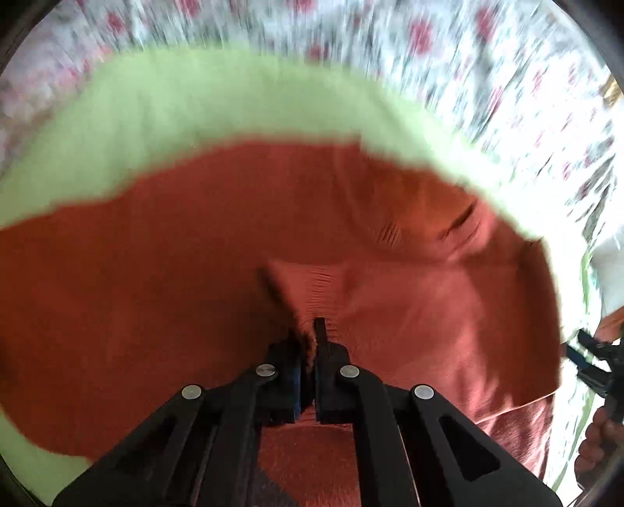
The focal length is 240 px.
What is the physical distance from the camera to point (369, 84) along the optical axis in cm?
21.2

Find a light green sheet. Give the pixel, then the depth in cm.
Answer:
(218, 105), 16.7 cm

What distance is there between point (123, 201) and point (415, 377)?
22.8cm

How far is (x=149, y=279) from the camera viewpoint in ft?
0.396

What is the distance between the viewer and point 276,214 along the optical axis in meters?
0.150

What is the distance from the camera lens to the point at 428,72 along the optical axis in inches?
7.57

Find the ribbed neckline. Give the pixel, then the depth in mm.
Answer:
[460,225], 183 mm

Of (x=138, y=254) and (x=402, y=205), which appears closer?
(x=138, y=254)

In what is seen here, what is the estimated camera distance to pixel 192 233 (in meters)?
0.134

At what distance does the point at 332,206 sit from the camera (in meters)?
0.160

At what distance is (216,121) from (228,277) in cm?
13.1

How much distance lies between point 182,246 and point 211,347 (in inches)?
2.43

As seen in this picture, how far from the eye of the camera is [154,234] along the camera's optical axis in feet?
0.421

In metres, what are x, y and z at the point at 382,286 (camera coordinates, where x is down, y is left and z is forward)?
(0.015, -0.048, 0.153)

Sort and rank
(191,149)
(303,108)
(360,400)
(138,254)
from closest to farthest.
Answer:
(360,400), (138,254), (191,149), (303,108)

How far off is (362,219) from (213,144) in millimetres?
125

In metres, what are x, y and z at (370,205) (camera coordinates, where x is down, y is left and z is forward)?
(-0.041, -0.044, 0.165)

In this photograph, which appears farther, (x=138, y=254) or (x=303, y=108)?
(x=303, y=108)

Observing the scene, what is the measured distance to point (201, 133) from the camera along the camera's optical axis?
157mm

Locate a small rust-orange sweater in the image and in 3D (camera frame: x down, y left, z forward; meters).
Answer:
(195, 265), at (0.001, 0.065, 0.130)
